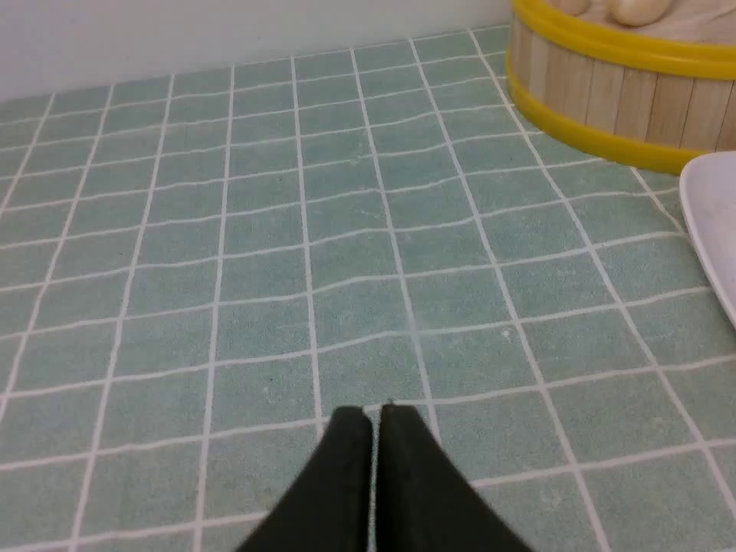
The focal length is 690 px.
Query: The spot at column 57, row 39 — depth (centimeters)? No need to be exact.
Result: I'd estimate 51 cm.
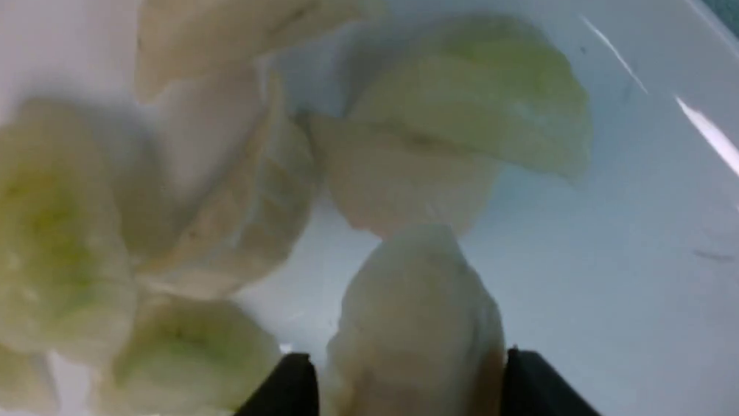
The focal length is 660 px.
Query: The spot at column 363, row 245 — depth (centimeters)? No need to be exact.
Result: I'd estimate 16 cm.
